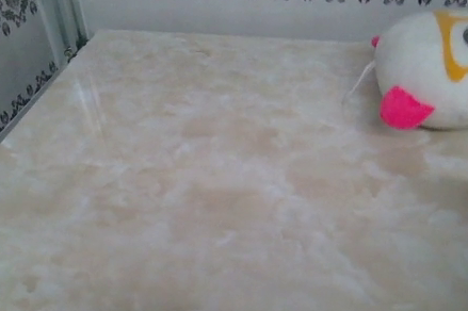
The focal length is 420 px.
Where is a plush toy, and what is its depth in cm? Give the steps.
Pixel: (452, 67)
Opposite edges: (452, 10), (454, 128)
Span in the image = √((454 − 452)² + (128 − 10)²) = 118 px
Actual span ≈ 9.2 cm
Distance from the camera = focal length × actual span ÷ span in the image = 420 × 9.2 ÷ 118 = 32.7 cm
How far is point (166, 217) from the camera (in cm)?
31.2
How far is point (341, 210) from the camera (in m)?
0.30
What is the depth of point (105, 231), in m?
0.31
